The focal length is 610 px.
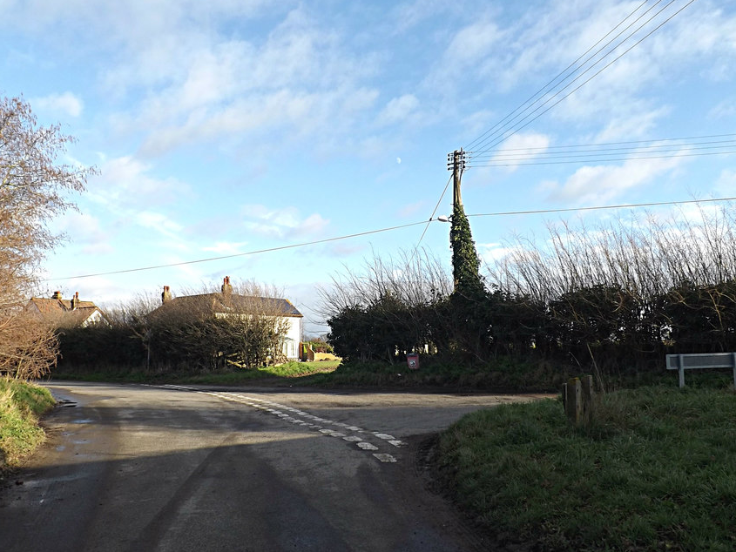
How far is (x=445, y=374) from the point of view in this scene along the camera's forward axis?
21888 millimetres

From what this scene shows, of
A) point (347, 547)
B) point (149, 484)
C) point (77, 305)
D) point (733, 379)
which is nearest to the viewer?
point (347, 547)

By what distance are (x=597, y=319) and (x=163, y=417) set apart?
41.1 ft

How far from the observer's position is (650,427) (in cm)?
757

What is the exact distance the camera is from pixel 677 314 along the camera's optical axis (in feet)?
54.9

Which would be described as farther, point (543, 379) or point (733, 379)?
point (543, 379)

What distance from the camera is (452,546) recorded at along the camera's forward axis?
17.4 ft

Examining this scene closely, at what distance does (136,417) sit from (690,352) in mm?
14493

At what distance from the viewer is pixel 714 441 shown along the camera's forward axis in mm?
6827

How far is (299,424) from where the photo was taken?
12.4 m

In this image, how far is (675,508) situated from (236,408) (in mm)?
12610

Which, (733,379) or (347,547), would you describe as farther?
(733,379)

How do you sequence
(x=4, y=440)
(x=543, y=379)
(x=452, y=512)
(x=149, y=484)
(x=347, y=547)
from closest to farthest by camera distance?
(x=347, y=547), (x=452, y=512), (x=149, y=484), (x=4, y=440), (x=543, y=379)

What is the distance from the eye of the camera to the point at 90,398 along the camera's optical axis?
68.8 feet

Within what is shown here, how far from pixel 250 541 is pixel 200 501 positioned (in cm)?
152

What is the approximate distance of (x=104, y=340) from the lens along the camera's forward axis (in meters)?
40.1

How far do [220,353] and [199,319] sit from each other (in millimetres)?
2376

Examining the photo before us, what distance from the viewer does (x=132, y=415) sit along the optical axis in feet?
48.6

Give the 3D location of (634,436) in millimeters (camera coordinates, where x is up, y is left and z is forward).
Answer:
(-1909, -3155, 7253)

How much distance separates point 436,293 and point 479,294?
2.91 meters

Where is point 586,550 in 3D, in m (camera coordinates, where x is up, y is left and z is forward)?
(-2.07, -1.64, 4.57)

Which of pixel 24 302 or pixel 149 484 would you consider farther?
pixel 24 302

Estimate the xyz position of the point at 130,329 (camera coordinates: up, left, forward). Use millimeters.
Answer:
(-3497, 15472, 38762)
